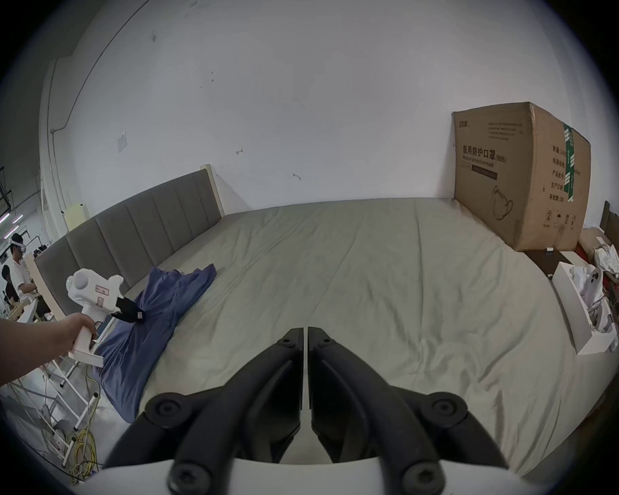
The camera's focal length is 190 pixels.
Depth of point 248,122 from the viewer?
Looks like 958 millimetres.
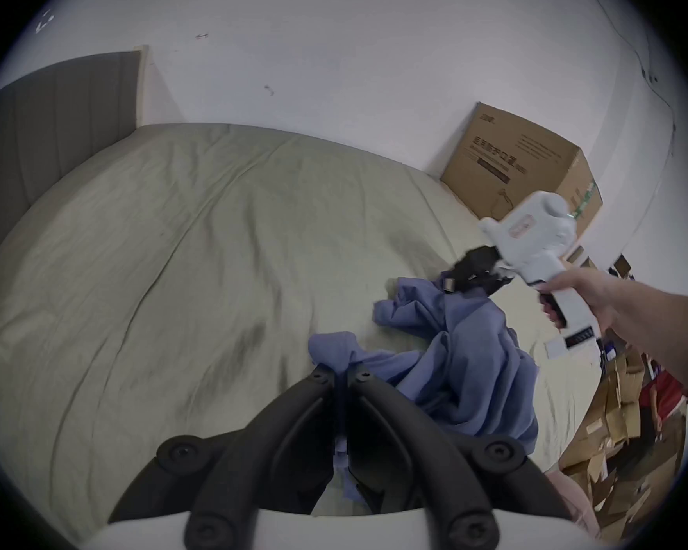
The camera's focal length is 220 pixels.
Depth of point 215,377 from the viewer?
Looks like 158 millimetres.
